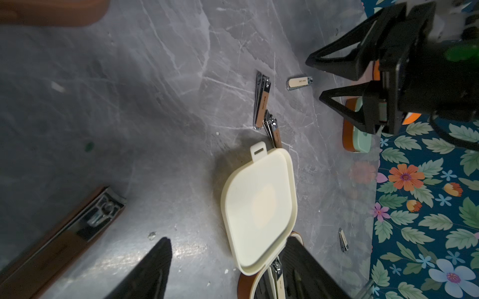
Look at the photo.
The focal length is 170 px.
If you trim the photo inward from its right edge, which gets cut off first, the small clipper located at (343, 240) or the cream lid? the small clipper
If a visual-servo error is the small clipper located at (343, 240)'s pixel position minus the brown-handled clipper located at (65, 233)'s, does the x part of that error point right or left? right
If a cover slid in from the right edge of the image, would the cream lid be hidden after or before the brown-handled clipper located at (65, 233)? before
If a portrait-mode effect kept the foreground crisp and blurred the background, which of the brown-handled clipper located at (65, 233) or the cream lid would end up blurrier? the cream lid
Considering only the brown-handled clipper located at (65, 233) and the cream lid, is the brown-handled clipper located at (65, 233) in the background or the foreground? the foreground
